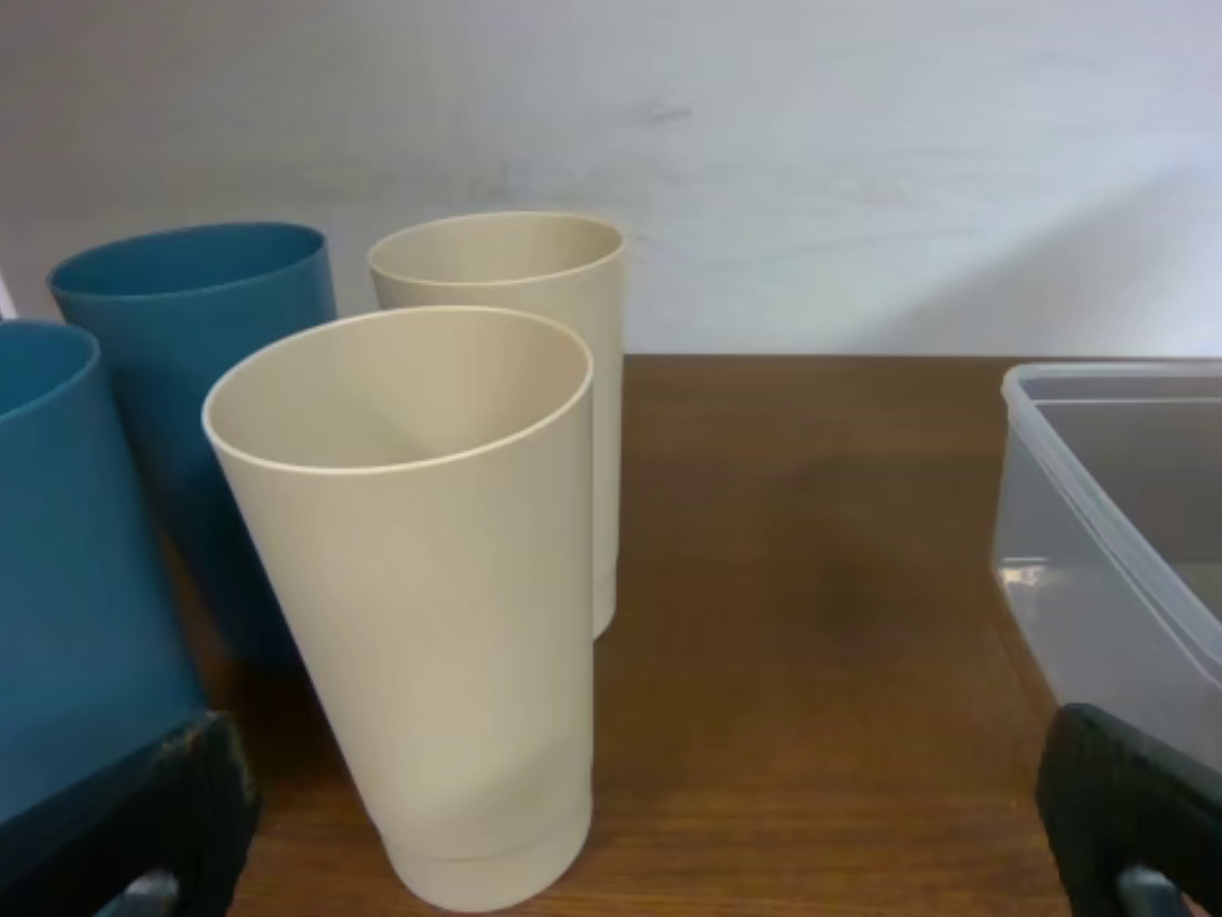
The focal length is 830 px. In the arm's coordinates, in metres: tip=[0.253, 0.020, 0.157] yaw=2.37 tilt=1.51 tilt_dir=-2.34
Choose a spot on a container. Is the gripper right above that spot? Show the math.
Container: at (1179, 459)
Spot straight below the gripper: below the image
Offset right in the image ≈ 0.237 m
Offset up in the image ≈ 0.257 m
Image right, in the arm's axes = (cos(yaw), sin(yaw)) = (cos(2.37), sin(2.37)) = (-0.717, 0.697)
Image up, in the arm's axes = (-sin(yaw), cos(yaw)) = (-0.697, -0.717)
Move = offset right × image right + offset up × image up = 0.237 × (-0.717, 0.697) + 0.257 × (-0.697, -0.717) = (-0.349, -0.019) m
Target = tip + move = (0.253, 0.020) + (-0.349, -0.019) = (-0.096, 0.001) m
Length of the move = √((-0.349)² + (-0.019)²) = 0.350 m
Lined up (within 0.02 m)? 0.350 ≥ 0.02, so no
